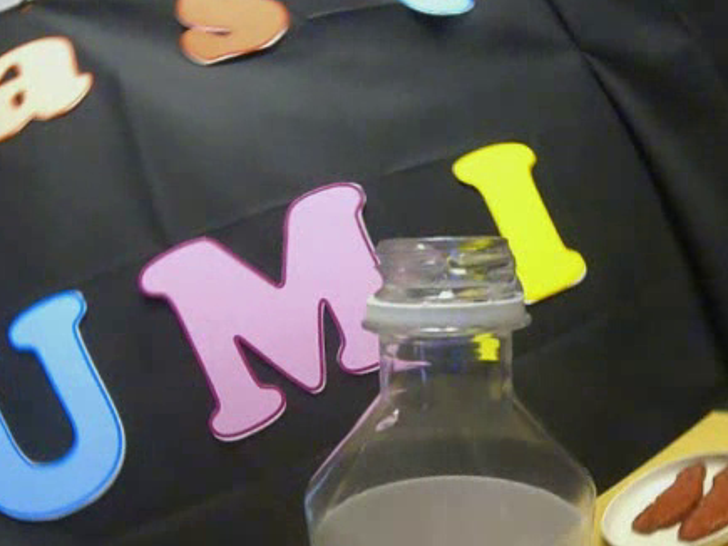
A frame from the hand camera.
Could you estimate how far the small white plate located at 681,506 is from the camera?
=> 465 mm
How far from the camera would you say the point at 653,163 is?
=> 998 mm
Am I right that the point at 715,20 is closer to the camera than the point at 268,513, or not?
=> Nope
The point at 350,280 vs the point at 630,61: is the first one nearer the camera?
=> Yep
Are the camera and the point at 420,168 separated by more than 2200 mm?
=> Nope
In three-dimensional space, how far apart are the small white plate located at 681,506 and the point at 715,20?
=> 1004 mm
